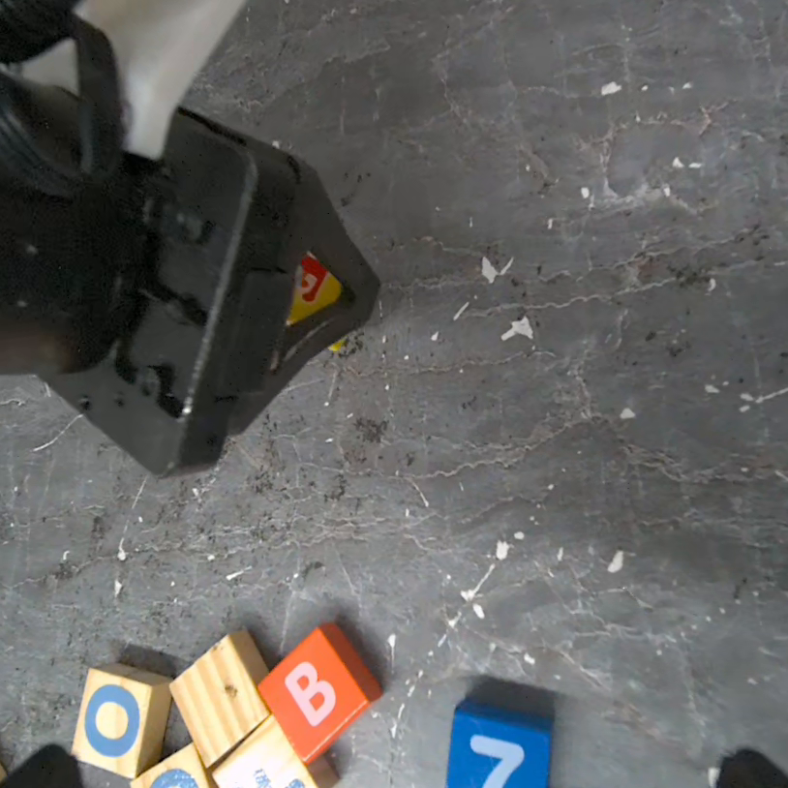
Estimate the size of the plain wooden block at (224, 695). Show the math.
Actual span ≈ 3.4 cm
Edges: (187, 727), (264, 663)
Span in the image = √((264 − 187)² + (727 − 663)²) = 100 px
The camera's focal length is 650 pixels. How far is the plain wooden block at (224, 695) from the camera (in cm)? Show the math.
Distance from the camera = focal length × actual span / span in the image = 650 × 3.4 / 100 = 22.1 cm
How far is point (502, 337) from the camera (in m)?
0.233
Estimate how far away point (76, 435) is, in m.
0.283
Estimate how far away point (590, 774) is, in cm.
19.9
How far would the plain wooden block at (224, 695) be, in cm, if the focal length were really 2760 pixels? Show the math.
Distance from the camera = focal length × actual span / span in the image = 2760 × 3.4 / 100 = 93.8 cm
